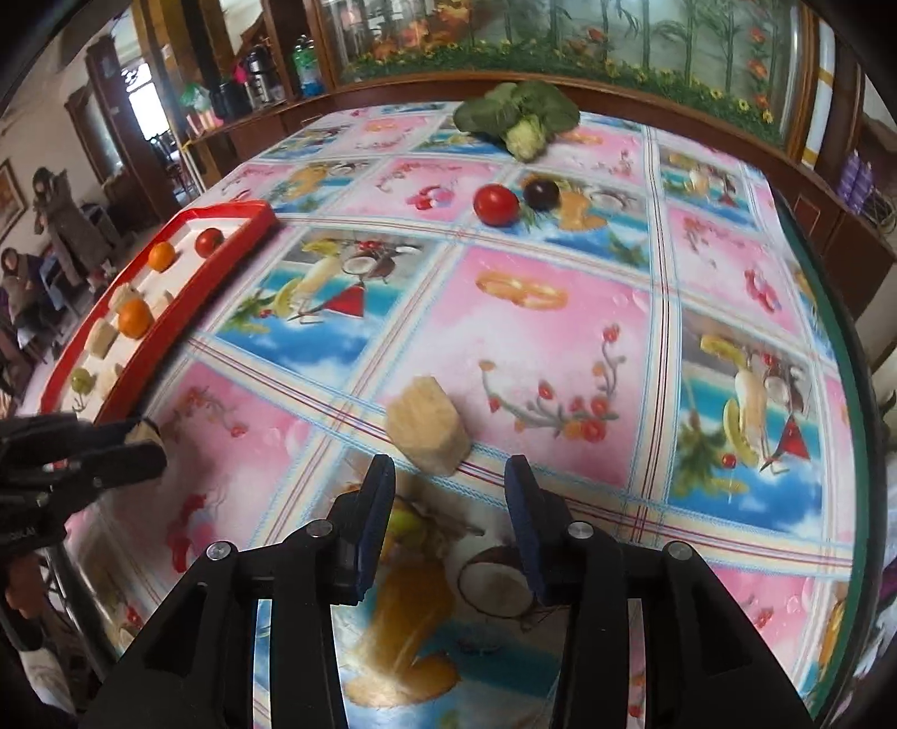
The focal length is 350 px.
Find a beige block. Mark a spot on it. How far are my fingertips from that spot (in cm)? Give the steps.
Where the fingertips would meet: pixel (448, 469), depth ≈ 12.9 cm
Beige block: pixel (429, 424), depth ≈ 11.8 cm
Ahead = object depth − fingertip depth = 11.8 − 12.9 = -1.1 cm
Right of the fingertips ≈ -0.7 cm
Down from the fingertips ≈ -1.9 cm
Straight-line distance = √(ahead² + right² + down²) = √((-1.1)² + (-0.7)² + (-1.9)²) = 2.3 cm
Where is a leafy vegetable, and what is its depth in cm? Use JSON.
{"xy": [519, 120], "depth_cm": 27.6}
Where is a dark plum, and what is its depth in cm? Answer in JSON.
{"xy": [542, 192], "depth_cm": 22.5}
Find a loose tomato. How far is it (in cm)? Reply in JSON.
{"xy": [496, 204], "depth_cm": 21.2}
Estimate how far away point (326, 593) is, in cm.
6.0
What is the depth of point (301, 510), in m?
0.136
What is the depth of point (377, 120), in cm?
43.2
